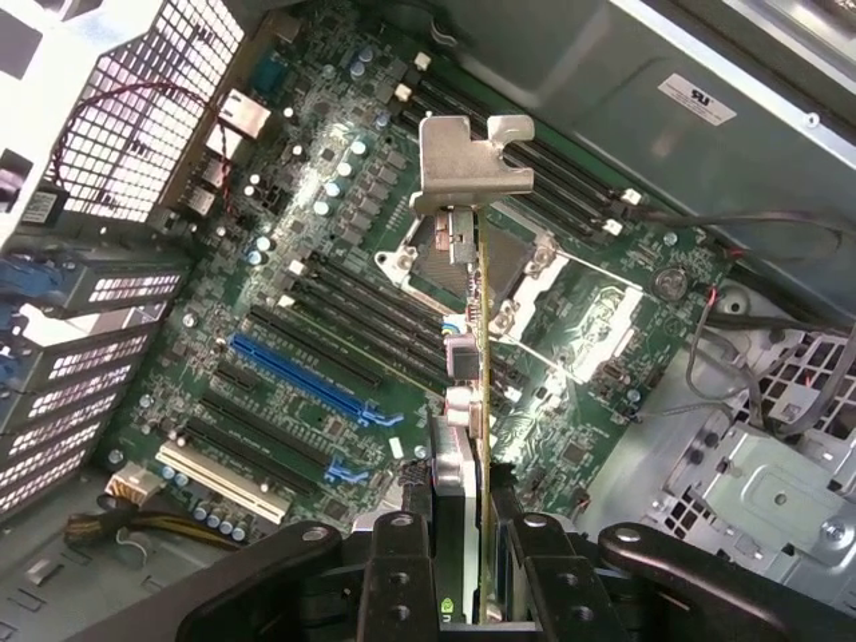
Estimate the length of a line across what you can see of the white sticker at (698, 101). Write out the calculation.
Real size ≈ 3.0 cm
Edge pixels: (664, 80), (727, 119)
Size in the image = sqrt((727 - 664)^2 + (119 - 80)^2) = 74 px
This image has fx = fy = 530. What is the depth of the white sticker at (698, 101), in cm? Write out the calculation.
Depth = focal length * real size / size in the image = 530 * 3.0 / 74 = 21.5 cm
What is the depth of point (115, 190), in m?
0.238
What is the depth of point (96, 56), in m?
0.162
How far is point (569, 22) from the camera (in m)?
0.211
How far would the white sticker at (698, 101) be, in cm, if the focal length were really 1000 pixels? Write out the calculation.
Depth = focal length * real size / size in the image = 1000 * 3.0 / 74 = 40.5 cm
